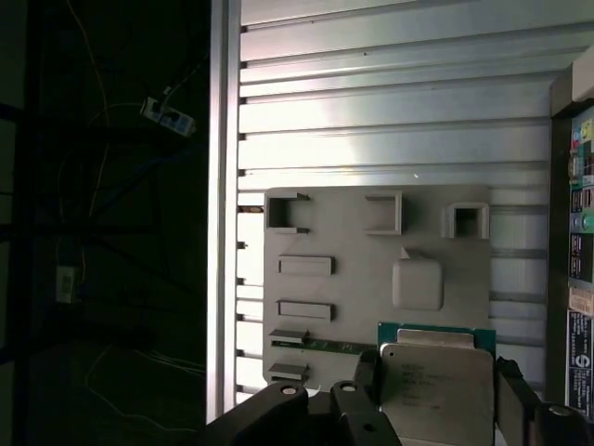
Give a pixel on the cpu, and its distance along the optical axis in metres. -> (432, 376), 0.157m
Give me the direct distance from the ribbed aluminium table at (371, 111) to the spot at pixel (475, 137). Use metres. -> 0.100m
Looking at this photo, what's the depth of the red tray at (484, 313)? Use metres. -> no red tray in view
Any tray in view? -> yes
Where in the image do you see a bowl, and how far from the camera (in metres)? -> no bowl in this image
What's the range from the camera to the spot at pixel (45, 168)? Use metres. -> 1.511m
